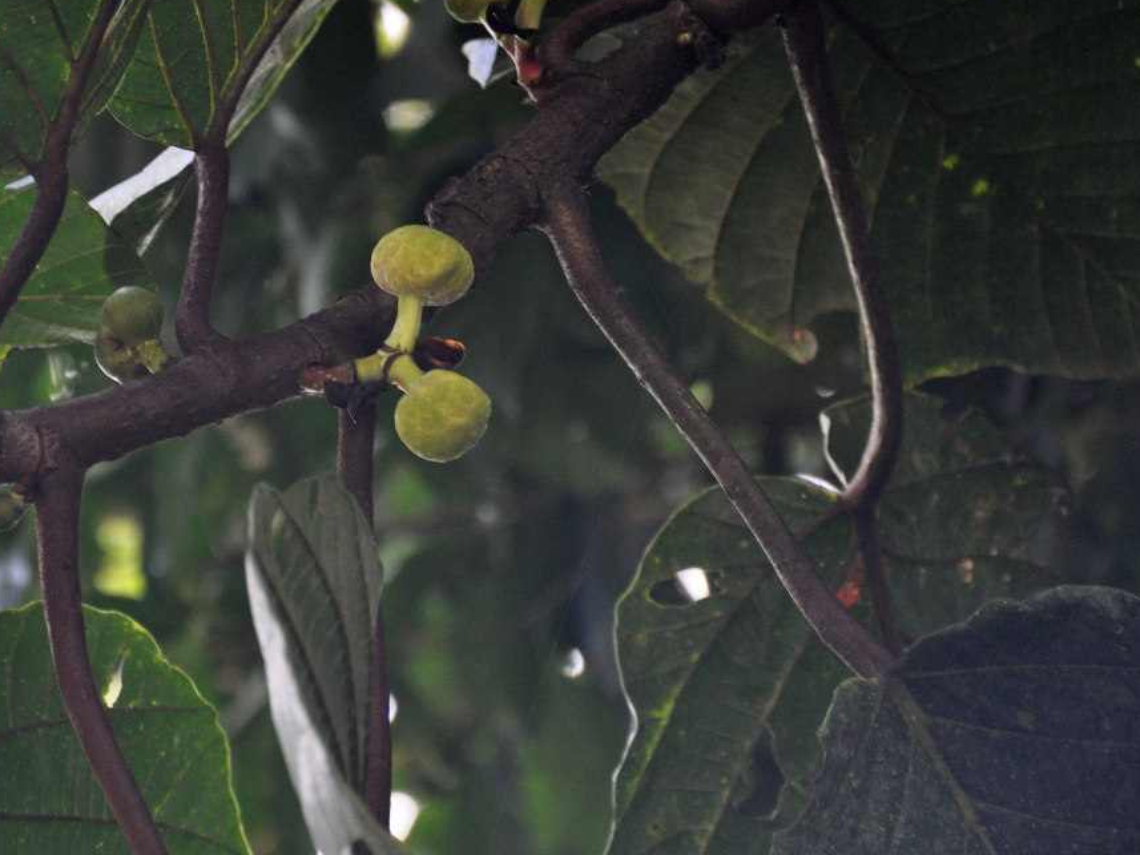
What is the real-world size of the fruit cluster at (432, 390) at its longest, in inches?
2.0 in
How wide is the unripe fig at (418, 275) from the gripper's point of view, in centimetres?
2.1 cm
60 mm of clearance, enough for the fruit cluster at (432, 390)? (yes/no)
yes
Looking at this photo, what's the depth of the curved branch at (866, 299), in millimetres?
483 mm
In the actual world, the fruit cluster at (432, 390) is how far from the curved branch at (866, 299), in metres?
0.141 m
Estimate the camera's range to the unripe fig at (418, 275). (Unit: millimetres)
400 mm
